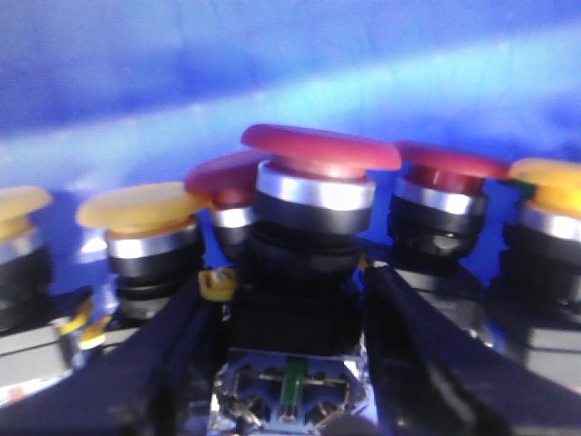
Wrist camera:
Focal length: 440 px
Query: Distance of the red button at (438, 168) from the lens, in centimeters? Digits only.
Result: 13.3
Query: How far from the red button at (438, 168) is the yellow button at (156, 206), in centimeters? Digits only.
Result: 8.4
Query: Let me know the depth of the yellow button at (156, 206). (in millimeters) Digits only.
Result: 130
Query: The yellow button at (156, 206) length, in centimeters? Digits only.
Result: 3.9
